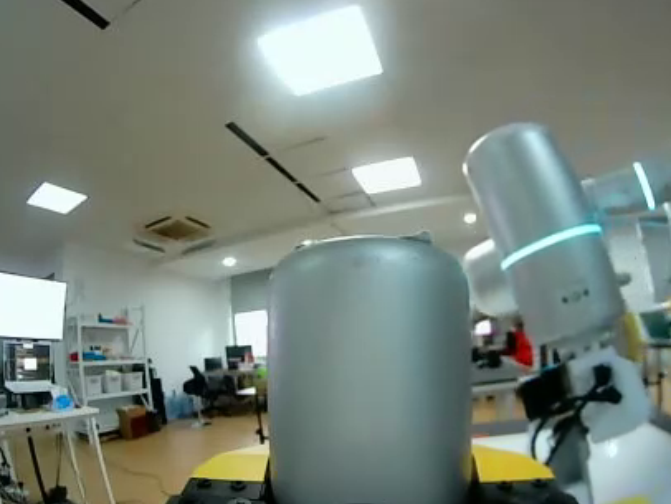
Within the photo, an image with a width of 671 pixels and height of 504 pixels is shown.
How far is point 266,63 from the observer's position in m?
1.926

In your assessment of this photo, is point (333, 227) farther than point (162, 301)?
No

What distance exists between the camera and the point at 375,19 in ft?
5.404

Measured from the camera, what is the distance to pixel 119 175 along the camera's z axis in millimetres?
2748

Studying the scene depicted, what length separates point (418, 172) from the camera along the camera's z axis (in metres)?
3.480

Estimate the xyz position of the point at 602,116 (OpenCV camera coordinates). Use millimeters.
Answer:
(2254, -1303, 2250)

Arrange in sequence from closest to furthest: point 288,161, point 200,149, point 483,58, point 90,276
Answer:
point 483,58, point 200,149, point 288,161, point 90,276

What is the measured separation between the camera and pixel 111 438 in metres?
3.218

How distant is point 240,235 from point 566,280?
4.730m

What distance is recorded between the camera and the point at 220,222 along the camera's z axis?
4.216m

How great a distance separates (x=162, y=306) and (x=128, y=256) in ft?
3.210

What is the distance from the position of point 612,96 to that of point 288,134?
2673mm

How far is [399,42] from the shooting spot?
5.982 feet

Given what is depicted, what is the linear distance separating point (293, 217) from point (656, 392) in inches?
174.92

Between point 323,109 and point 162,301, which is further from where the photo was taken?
point 162,301

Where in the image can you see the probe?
(371, 437)

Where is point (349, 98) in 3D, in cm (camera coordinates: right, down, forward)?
(7.3, -110.0, 233.0)

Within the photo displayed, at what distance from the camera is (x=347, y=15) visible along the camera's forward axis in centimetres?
154.6
